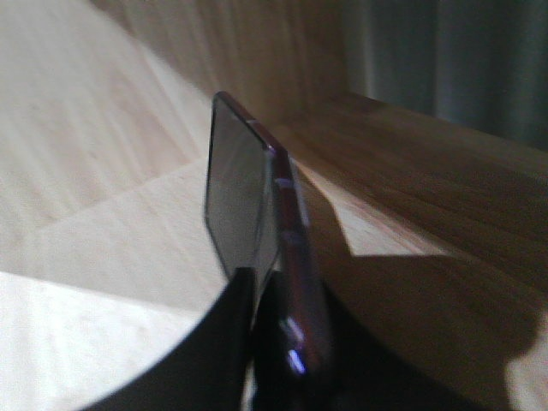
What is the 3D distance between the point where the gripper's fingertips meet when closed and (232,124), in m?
0.079

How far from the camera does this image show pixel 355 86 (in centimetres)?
37.3

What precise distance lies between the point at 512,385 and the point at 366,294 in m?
0.060

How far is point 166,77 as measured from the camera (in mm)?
272

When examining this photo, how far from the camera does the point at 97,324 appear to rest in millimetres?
196

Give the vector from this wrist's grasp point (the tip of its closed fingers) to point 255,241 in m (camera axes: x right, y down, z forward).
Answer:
(-0.007, -0.015, 0.011)

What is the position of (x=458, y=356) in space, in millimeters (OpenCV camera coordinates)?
(64, 58, 153)

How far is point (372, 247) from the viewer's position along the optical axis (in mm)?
203

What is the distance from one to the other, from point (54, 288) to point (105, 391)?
8.3cm

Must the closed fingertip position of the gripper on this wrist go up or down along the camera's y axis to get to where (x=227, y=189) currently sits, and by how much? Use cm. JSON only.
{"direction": "up", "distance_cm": 3.2}

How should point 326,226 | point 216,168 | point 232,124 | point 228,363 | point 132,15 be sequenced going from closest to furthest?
1. point 228,363
2. point 232,124
3. point 216,168
4. point 326,226
5. point 132,15

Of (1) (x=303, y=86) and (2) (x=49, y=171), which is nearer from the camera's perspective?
(2) (x=49, y=171)

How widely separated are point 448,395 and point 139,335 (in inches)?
6.05

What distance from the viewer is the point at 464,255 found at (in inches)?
7.49

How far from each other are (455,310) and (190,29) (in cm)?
22.1

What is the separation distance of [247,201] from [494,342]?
0.102 meters

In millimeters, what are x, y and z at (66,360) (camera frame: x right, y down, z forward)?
(-91, 72, 182)

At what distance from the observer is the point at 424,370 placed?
0.495 feet

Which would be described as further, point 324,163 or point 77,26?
point 324,163

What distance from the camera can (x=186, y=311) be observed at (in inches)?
7.59

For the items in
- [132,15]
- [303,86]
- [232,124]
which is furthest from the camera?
[303,86]

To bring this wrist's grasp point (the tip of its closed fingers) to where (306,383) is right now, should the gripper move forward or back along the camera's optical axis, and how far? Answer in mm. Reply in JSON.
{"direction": "back", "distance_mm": 37}

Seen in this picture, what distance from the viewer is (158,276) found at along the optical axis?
215 mm

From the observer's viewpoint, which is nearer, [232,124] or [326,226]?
[232,124]

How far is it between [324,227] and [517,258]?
8.7 centimetres

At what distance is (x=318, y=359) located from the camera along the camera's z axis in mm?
77

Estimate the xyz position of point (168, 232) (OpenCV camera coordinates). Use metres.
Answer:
(-0.065, 0.023, 0.247)
